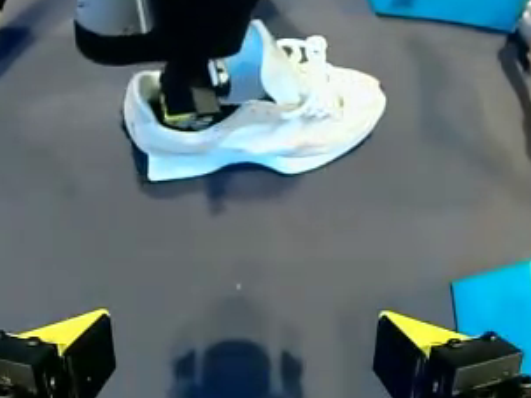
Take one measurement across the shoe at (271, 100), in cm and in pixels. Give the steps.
True size ≈ 22.9 cm
Edges: (148, 157), (343, 68)
Apparent size = √((343 - 148)² + (157 - 68)²) = 214 px
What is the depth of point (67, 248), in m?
0.38
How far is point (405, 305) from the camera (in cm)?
36.4
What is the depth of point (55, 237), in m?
0.38
